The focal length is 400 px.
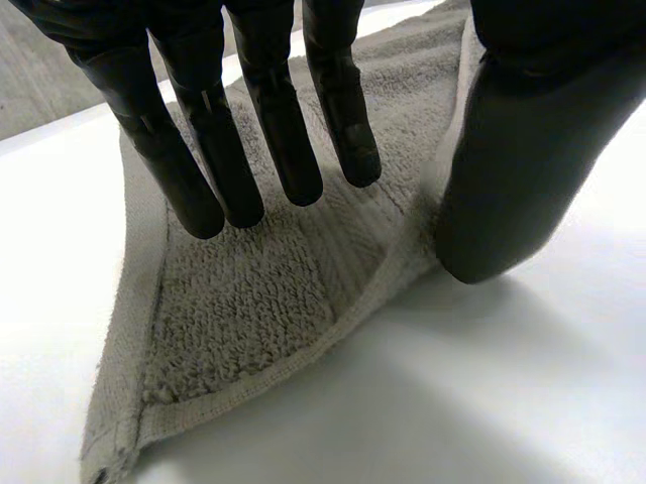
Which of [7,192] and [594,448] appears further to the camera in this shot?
[7,192]

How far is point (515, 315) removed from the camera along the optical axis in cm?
10.6

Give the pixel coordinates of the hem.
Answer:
[304, 353]

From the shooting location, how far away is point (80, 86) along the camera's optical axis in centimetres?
58.8

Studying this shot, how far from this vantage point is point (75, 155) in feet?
1.207

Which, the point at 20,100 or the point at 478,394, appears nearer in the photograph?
the point at 478,394

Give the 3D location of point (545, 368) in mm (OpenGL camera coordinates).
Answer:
(53, -30, -95)

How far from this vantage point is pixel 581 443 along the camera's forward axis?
0.082 meters

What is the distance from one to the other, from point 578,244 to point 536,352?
0.044 m

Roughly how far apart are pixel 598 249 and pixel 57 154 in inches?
17.60

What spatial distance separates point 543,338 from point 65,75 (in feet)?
2.281

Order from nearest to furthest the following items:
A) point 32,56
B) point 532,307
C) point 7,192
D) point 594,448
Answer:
point 594,448, point 532,307, point 7,192, point 32,56

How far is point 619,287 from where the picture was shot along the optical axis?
0.107 m

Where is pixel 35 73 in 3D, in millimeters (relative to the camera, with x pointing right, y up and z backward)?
(-403, 242, -549)

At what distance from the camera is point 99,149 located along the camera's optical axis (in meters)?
0.367

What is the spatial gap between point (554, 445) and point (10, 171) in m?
0.459

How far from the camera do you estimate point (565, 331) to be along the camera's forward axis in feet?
0.330

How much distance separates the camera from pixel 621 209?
0.129 m
